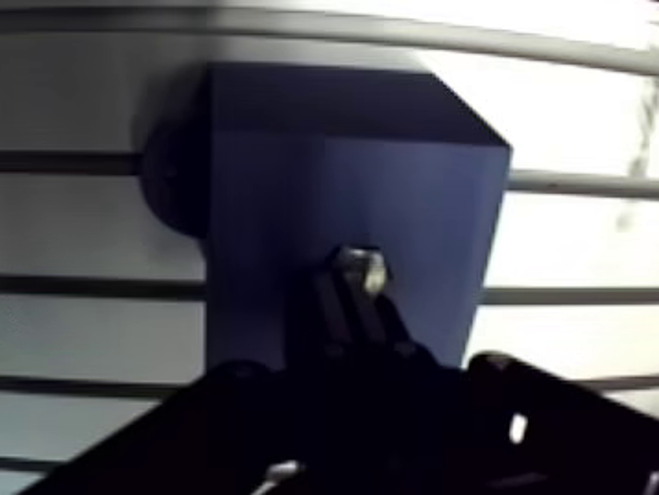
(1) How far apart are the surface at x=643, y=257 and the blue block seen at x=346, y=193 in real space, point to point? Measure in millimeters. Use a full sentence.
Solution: The distance separating the surface at x=643, y=257 and the blue block seen at x=346, y=193 is roughly 173 millimeters.
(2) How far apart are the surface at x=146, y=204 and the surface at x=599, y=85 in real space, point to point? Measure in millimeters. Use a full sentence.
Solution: The distance separating the surface at x=146, y=204 and the surface at x=599, y=85 is roughly 168 millimeters.
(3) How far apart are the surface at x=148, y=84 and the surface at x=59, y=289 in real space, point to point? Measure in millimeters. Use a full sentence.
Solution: The distance separating the surface at x=148, y=84 and the surface at x=59, y=289 is roughly 89 millimeters.
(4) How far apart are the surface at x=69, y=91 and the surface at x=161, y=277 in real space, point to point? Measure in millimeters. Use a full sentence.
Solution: The distance separating the surface at x=69, y=91 and the surface at x=161, y=277 is roughly 77 millimeters.
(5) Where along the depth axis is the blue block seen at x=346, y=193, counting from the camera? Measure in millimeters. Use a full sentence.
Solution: The estimated depth of the blue block seen at x=346, y=193 from the camera is 171 millimeters.
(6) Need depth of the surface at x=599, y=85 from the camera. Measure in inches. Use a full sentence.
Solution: Looking through the camera, the surface at x=599, y=85 is about 9.6 inches away.
